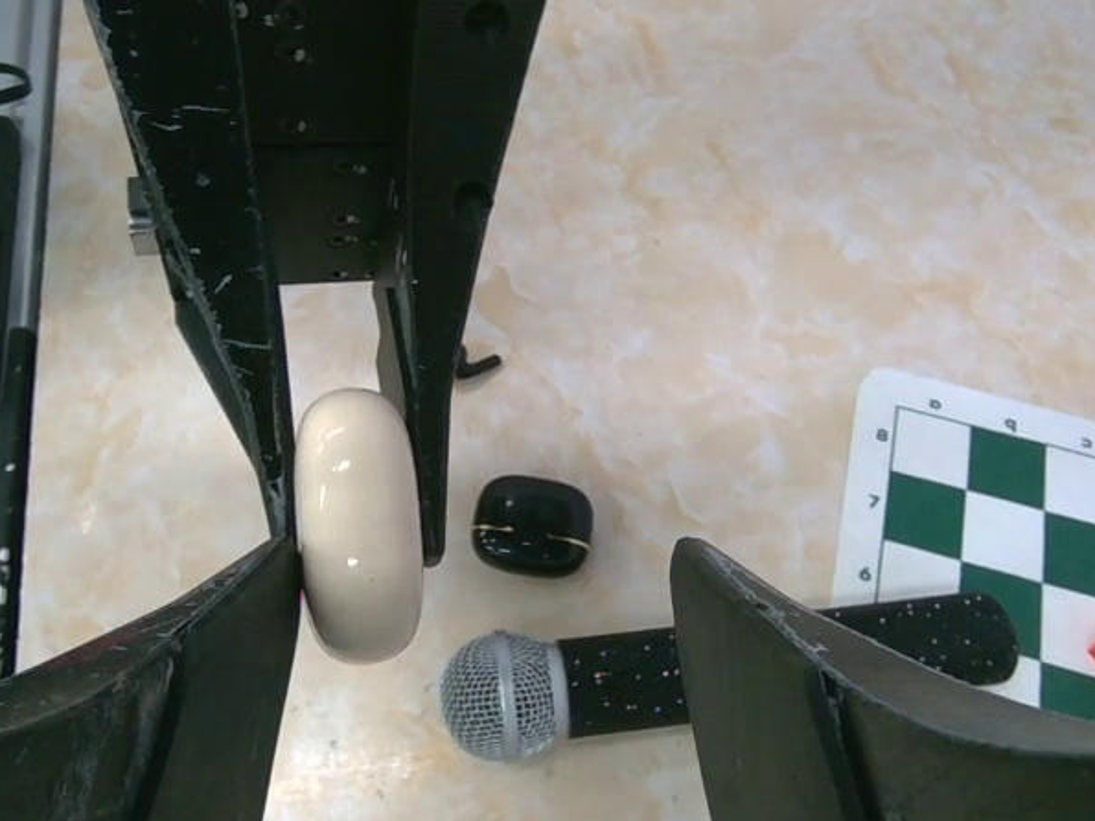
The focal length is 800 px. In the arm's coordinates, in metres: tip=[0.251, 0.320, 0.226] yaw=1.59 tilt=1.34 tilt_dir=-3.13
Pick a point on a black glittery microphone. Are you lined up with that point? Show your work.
Black glittery microphone: at (534, 694)
Where the gripper would land if it went straight down: (479, 701)
Error right in the image ≈ 0.021 m
Error up in the image ≈ 0.003 m
Image right, in the arm's axes = (cos(yaw), sin(yaw)) = (cos(1.59), sin(1.59)) = (-0.019, 1.000)
Image up, in the arm's axes = (-sin(yaw), cos(yaw)) = (-1.000, -0.019)
Move = error right × image right + error up × image up = 0.021 × (-0.019, 1.000) + 0.003 × (-1.000, -0.019) = (-0.003, 0.021) m
Goal = tip + move = (0.251, 0.320) + (-0.003, 0.021) = (0.248, 0.341) m
Distance to move = √((-0.003)² + 0.021²) = 0.021 m
Lined up (within 0.02 m)? 0.021 ≥ 0.02, so no
